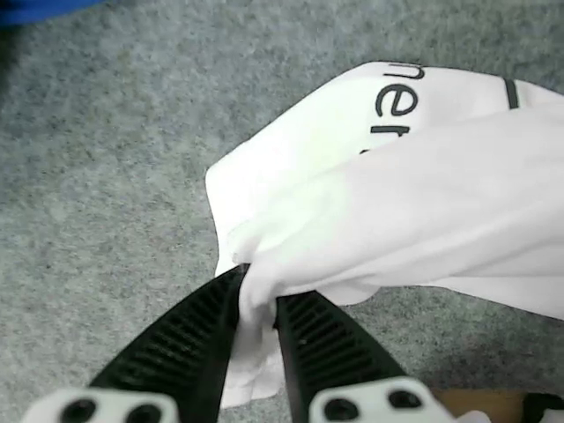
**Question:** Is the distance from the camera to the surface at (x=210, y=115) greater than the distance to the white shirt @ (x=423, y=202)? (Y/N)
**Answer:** Y.

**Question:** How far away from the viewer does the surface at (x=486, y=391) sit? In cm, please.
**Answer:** 16.1 cm.

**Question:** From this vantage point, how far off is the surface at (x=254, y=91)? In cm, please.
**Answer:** 15.2 cm.

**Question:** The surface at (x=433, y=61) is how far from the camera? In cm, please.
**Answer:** 13.9 cm.

